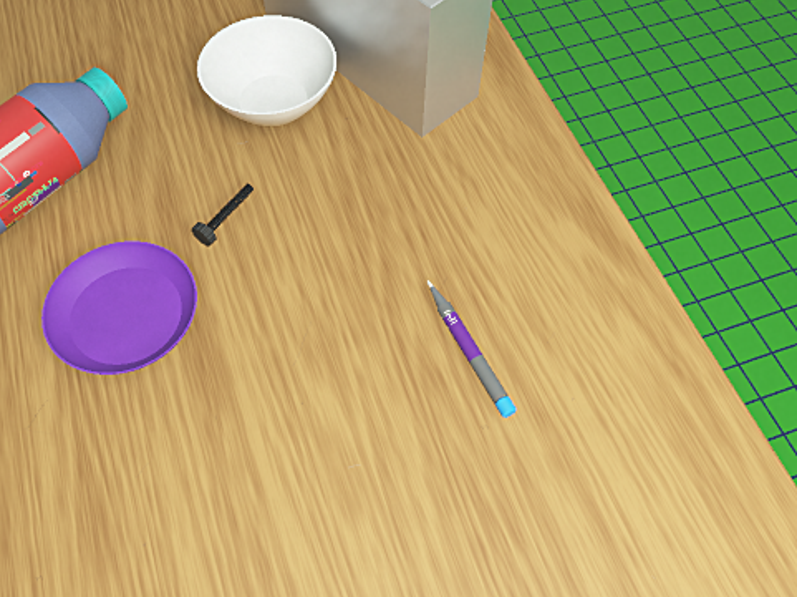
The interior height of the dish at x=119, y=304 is 1 centimeter.
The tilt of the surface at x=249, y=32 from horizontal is 65 degrees.
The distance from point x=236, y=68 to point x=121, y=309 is 18 centimeters.
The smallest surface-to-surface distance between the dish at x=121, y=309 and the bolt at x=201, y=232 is 2 centimeters.
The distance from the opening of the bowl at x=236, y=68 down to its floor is 3 centimeters.
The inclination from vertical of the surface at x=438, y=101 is 0 degrees.
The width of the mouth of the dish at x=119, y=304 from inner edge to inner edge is 8 centimeters.
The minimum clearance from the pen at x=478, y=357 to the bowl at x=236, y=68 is 13 centimeters.
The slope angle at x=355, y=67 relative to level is 90 degrees.
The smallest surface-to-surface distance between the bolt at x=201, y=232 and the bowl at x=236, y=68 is 4 centimeters.
